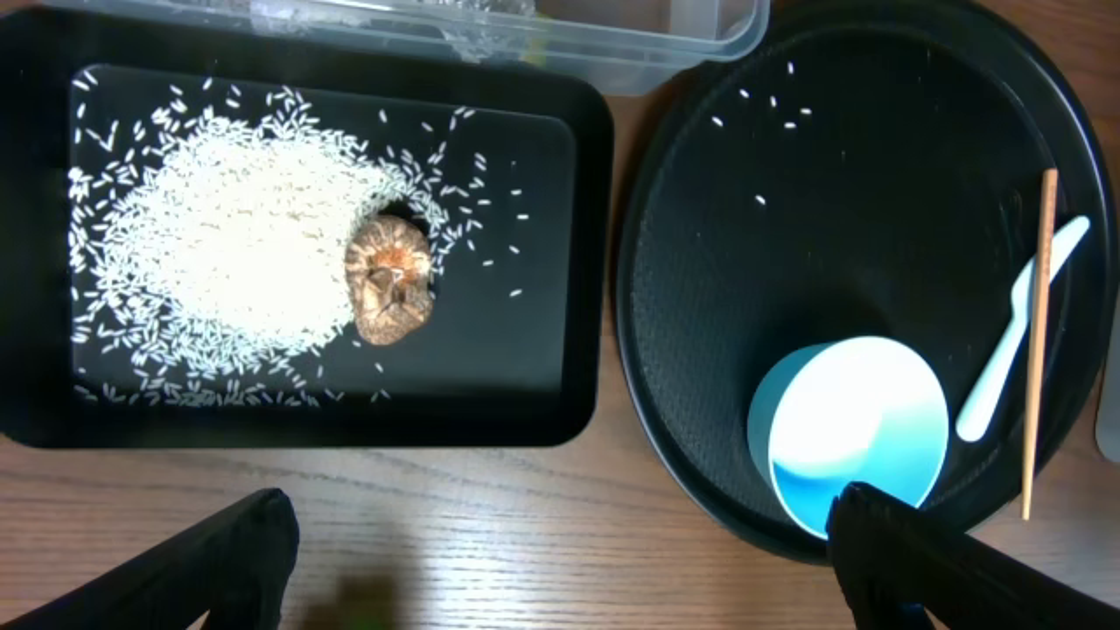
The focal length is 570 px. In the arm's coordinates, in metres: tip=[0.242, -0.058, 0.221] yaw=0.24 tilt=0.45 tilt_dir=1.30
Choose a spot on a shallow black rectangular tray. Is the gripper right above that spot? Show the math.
Shallow black rectangular tray: at (492, 375)
Spot straight below the gripper: (467, 347)
Offset right in the picture ≈ 0.015 m
Offset up in the picture ≈ -0.016 m
Picture right, in the arm's axes = (cos(yaw), sin(yaw)) = (cos(0.24), sin(0.24)) = (0.971, 0.238)
Picture up, in the arm's axes = (-sin(yaw), cos(yaw)) = (-0.238, 0.971)
Move = offset right · picture right + offset up · picture up = 0.015 · (0.971, 0.238) + (-0.016) · (-0.238, 0.971) = (0.018, -0.012) m
New position = tip + move = (0.242, -0.058) + (0.018, -0.012) = (0.260, -0.070) m
Distance to move = √(0.018² + (-0.012)²) = 0.022 m
Lined up (within 0.02 m)? 0.022 ≥ 0.02, so no
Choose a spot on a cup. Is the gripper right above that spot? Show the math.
Cup: at (849, 412)
Spot straight below the gripper: (467, 347)
Offset right in the picture ≈ 0.239 m
Offset up in the picture ≈ -0.044 m
Picture right, in the arm's axes = (cos(yaw), sin(yaw)) = (cos(0.24), sin(0.24)) = (0.971, 0.238)
Picture up, in the arm's axes = (-sin(yaw), cos(yaw)) = (-0.238, 0.971)
Move = offset right · picture right + offset up · picture up = 0.239 · (0.971, 0.238) + (-0.044) · (-0.238, 0.971) = (0.243, 0.014) m
New position = tip + move = (0.242, -0.058) + (0.243, 0.014) = (0.485, -0.044) m
Distance to move = √(0.243² + 0.014²) = 0.243 m
Lined up (within 0.02 m)? 0.243 ≥ 0.02, so no
